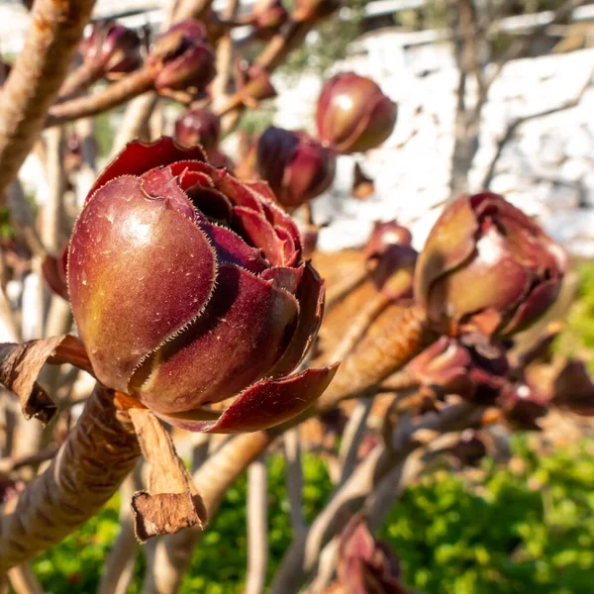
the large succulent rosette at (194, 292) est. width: 7cm.
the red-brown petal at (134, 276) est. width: 3cm.
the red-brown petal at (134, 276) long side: 5cm.
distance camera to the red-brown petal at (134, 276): 26cm.
